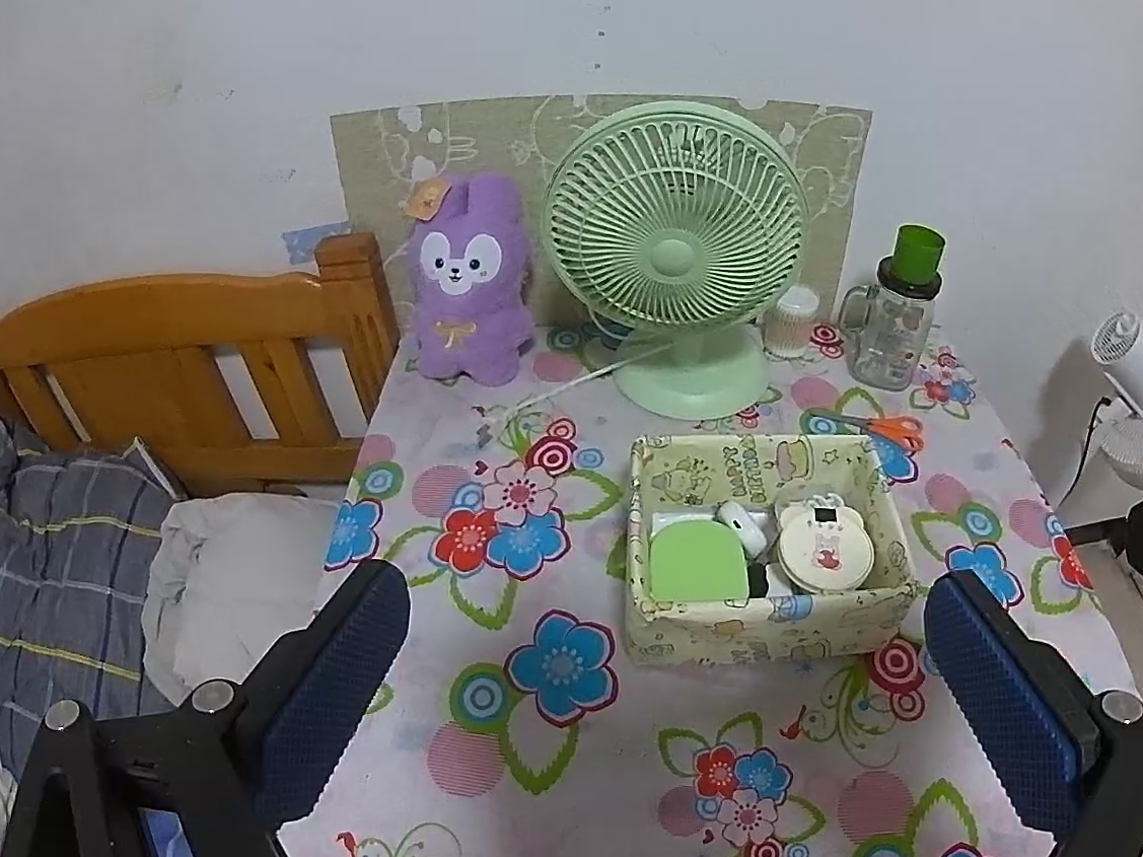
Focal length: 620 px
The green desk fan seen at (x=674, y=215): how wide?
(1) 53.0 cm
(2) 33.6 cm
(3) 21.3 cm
3
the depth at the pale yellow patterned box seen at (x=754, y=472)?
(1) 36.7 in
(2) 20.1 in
2
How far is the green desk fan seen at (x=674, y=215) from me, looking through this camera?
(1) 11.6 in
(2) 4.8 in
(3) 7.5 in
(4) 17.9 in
4
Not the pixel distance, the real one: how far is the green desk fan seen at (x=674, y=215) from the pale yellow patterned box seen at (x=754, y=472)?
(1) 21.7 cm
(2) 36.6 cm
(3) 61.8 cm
1
